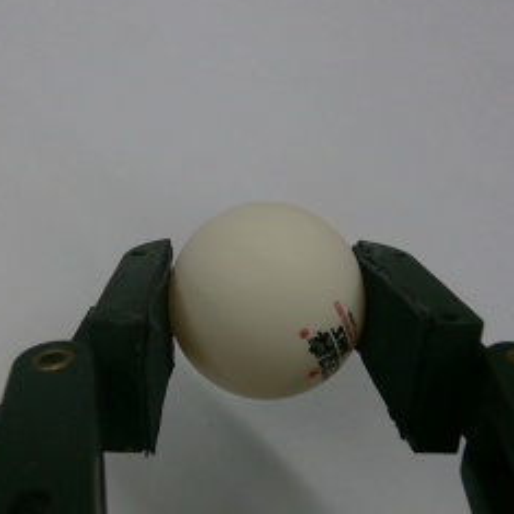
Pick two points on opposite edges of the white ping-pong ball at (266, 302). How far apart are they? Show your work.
Actual size ≈ 3.5 cm
Edge pixels: (257, 396), (277, 205)
Size in pixels = √((277 − 257)² + (396 − 205)²) = 192 px
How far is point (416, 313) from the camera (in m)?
0.073
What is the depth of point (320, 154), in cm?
20.1
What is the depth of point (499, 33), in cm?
26.0
